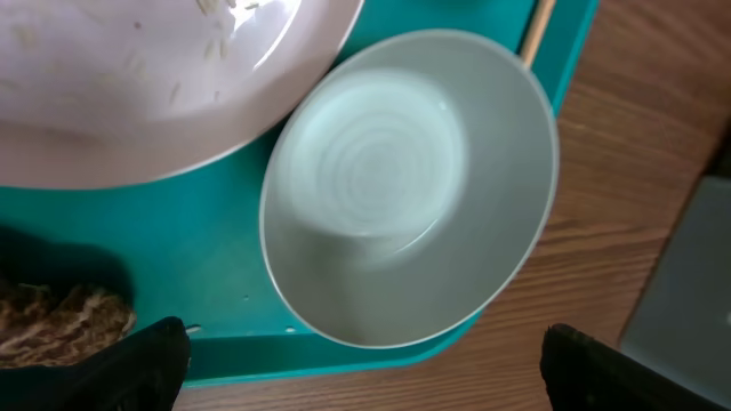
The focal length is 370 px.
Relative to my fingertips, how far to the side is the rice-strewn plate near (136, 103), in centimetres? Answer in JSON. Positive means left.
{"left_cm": 7.9}

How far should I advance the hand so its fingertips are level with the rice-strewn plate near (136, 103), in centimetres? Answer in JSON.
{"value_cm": 5.9}

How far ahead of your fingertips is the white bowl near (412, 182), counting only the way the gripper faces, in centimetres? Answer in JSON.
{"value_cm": 9.5}

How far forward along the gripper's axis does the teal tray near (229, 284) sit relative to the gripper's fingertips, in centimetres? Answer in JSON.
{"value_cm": 6.5}

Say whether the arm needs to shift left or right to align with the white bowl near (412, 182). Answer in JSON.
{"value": "right"}

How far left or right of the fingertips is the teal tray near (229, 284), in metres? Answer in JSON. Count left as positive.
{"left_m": 0.062}

